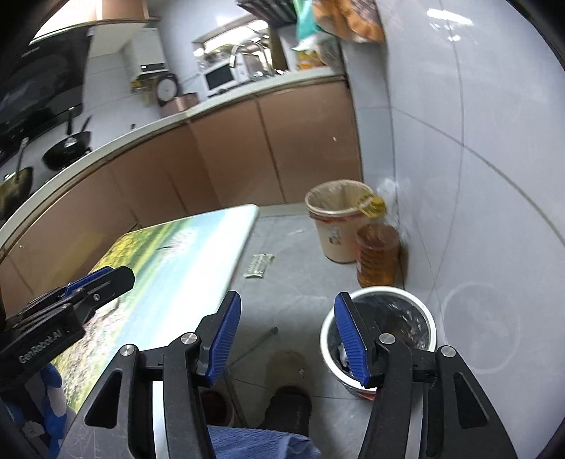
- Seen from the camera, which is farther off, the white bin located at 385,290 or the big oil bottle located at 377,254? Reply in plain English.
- That would be the big oil bottle.
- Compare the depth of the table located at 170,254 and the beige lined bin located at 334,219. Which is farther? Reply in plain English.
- It would be the beige lined bin.
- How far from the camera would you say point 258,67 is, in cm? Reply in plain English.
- Point 258,67 sits about 123.8 cm away.
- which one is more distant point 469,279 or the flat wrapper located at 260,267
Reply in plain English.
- The flat wrapper located at 260,267 is the farther one.
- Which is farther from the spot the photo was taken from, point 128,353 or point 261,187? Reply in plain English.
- That would be point 261,187.
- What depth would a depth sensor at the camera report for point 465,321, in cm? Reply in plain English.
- Depth: 22.3 cm.
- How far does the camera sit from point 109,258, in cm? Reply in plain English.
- Point 109,258 sits about 52.2 cm away.
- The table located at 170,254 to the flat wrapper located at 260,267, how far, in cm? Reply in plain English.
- Around 60.7 cm, point to point.
